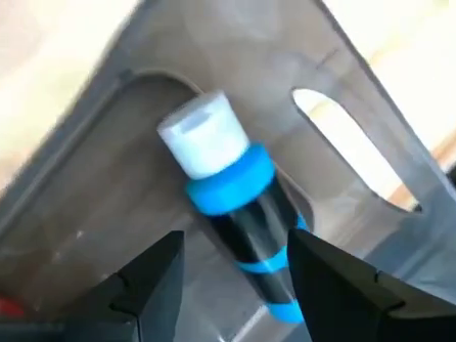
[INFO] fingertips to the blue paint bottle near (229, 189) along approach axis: 0.01 m
